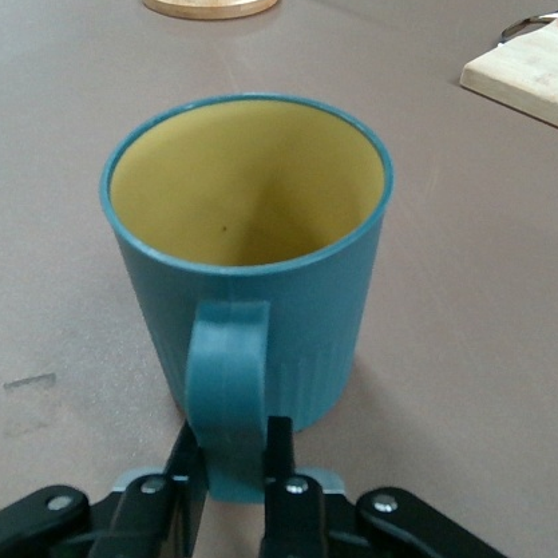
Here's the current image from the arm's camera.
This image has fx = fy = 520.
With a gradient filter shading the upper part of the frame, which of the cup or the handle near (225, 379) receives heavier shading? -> The cup.
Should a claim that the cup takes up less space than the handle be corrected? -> Yes.
